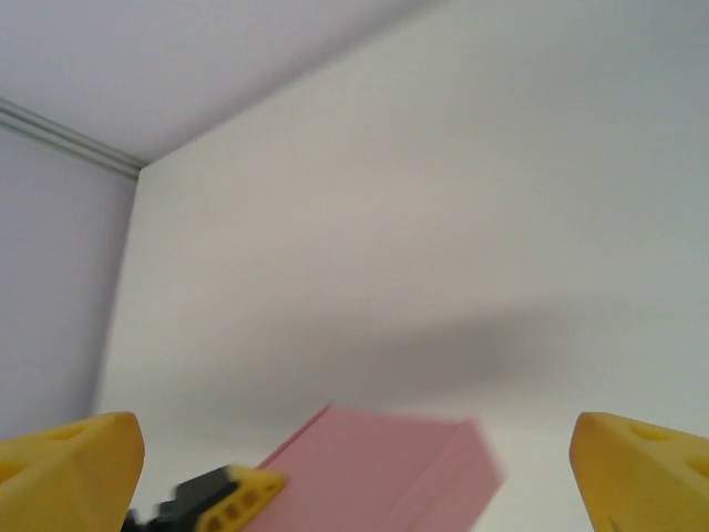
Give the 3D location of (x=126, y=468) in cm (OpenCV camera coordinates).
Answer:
(-4.7, 4.1, 8.8)

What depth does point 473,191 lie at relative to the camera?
1.219ft

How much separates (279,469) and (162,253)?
21.12 inches

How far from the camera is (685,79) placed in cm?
28.7

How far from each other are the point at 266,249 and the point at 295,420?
206 millimetres

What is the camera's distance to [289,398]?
461mm

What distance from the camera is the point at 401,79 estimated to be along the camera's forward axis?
450mm

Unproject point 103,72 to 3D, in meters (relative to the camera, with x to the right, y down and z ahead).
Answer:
(-0.361, -0.275, 0.611)

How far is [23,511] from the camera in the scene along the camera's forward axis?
2.43 inches

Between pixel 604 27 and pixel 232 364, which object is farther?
pixel 232 364

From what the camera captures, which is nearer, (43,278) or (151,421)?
(151,421)

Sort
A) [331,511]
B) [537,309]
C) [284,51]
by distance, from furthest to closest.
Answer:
[284,51], [537,309], [331,511]

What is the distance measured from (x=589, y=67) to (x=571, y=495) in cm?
30.9

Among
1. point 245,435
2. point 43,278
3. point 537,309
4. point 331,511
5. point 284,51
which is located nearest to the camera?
point 331,511

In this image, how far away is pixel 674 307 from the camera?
26.6cm

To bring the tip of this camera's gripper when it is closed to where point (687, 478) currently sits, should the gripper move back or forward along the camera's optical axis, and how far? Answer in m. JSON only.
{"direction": "back", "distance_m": 0.029}

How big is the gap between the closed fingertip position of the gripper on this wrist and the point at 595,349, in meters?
0.25

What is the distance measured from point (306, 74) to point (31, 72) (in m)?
0.40

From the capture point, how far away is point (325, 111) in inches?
20.39

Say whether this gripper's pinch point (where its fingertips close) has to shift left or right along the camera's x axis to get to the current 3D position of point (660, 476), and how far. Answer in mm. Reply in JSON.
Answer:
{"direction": "right", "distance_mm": 47}

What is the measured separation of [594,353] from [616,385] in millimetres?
23

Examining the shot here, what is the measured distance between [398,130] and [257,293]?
0.834 ft

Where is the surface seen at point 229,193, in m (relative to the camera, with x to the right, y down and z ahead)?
(-0.180, -0.103, 0.616)

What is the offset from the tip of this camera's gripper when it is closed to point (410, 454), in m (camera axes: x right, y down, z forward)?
(0.027, 0.062, 0.128)

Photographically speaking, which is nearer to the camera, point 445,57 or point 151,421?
point 445,57

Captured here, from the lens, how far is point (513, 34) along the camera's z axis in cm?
37.5

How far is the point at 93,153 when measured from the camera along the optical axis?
2.583 feet
